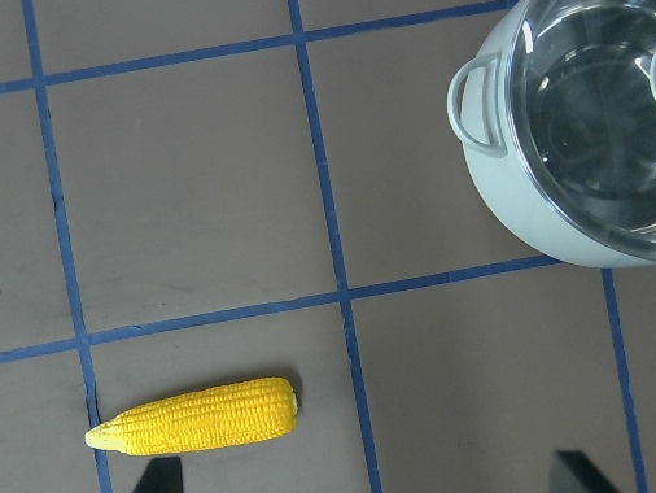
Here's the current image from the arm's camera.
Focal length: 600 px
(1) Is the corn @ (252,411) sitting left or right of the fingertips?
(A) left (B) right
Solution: A
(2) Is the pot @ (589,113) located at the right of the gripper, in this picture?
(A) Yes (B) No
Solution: A
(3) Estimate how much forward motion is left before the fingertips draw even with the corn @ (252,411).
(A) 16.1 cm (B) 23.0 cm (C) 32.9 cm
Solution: C
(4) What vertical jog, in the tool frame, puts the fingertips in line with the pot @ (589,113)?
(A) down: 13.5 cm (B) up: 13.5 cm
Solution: B
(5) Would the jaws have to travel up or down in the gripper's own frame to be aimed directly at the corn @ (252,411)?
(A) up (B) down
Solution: B
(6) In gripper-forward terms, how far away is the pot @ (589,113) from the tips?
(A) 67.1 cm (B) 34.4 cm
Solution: B
